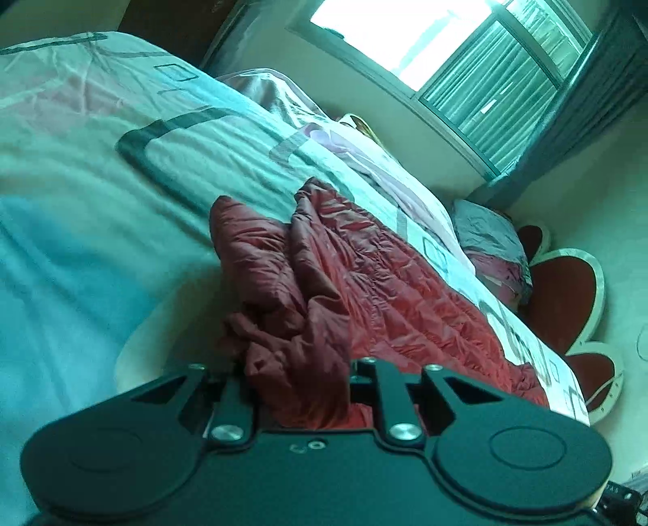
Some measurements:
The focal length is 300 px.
Q1. Find the red flower-shaped headboard. Give the pixel, then the depth in m.
A1. column 567, row 291, 1.18 meters

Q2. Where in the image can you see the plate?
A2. I can't find the plate in this picture.

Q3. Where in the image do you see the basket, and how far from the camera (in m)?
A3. No basket in view, so I can't say.

Q4. Check which of pixel column 211, row 304 and pixel column 463, row 292 is farther from the camera. Reply in plain English.
A4. As for pixel column 211, row 304 and pixel column 463, row 292, the farther away is pixel column 463, row 292.

